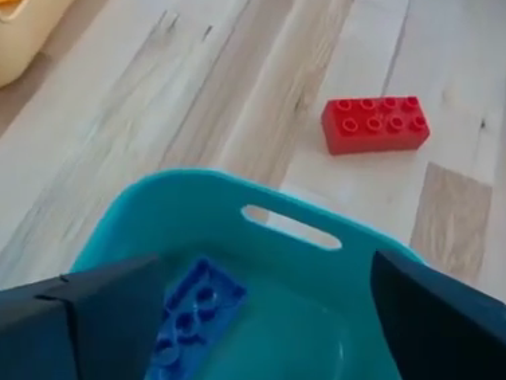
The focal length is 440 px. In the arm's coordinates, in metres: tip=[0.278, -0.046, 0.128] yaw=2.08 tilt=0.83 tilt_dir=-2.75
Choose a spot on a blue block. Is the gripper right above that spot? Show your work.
Blue block: pixel (206, 298)
Where the gripper would land: (219, 346)
Offset right in the image ≈ -0.007 m
Offset up in the image ≈ 0.022 m
Image right, in the arm's axes = (cos(yaw), sin(yaw)) = (cos(2.08), sin(2.08)) = (-0.487, 0.873)
Image up, in the arm's axes = (-sin(yaw), cos(yaw)) = (-0.873, -0.487)
Move = offset right * image right + offset up * image up = -0.007 * (-0.487, 0.873) + 0.022 * (-0.873, -0.487) = (-0.016, -0.017) m
Target = tip + move = (0.278, -0.046) + (-0.016, -0.017) = (0.262, -0.063) m
Length of the move = sqrt((-0.016)^2 + (-0.017)^2) = 0.023 m
Lined up (within 0.02 m)? 0.023 >= 0.02, so no
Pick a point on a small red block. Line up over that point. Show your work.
Small red block: pixel (367, 124)
Where the gripper would land: (219, 346)
Offset right in the image ≈ 0.091 m
Offset up in the image ≈ 0.132 m
Image right, in the arm's axes = (cos(yaw), sin(yaw)) = (cos(2.08), sin(2.08)) = (-0.487, 0.873)
Image up, in the arm's axes = (-sin(yaw), cos(yaw)) = (-0.873, -0.487)
Move = offset right * image right + offset up * image up = 0.091 * (-0.487, 0.873) + 0.132 * (-0.873, -0.487) = (-0.160, 0.015) m
Target = tip + move = (0.278, -0.046) + (-0.160, 0.015) = (0.118, -0.031) m
Length of the move = sqrt((-0.160)^2 + 0.015^2) = 0.161 m
Already lined up (within 0.02 m)? 0.161 >= 0.02, so no
